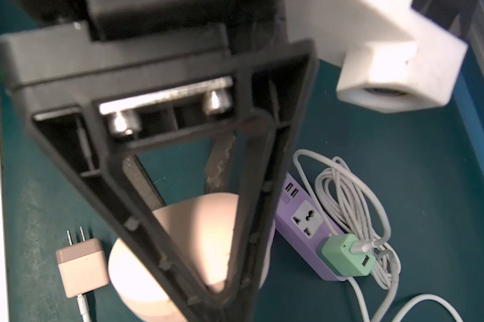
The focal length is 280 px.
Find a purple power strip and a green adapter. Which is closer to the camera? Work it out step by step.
Purple power strip: at (300, 224), depth ≈ 33.1 cm
Green adapter: at (349, 264), depth ≈ 29.6 cm
Compare the depths: 29.6 < 33.1
Closer: green adapter
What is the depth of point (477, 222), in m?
0.447
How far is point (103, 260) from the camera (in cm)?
27.9
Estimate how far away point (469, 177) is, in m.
0.464
